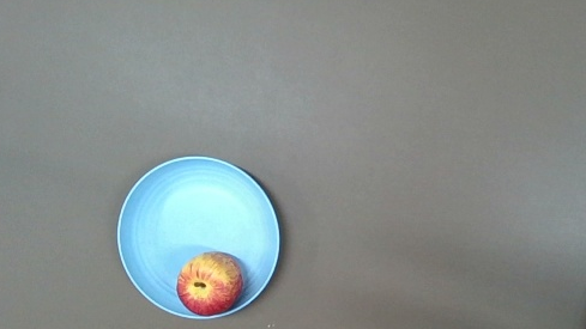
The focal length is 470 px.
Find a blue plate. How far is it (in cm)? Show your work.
Pixel: (197, 205)
Edges: (118, 238), (279, 238)
Span in the image = 279 - 118 = 161 px
Physical span ≈ 19.8 cm
Distance from the camera = focal length × physical span / span in the image = 470 × 19.8 / 161 = 57.8 cm
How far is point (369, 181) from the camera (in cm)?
57.6
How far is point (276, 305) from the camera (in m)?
0.594
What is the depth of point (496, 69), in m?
0.560
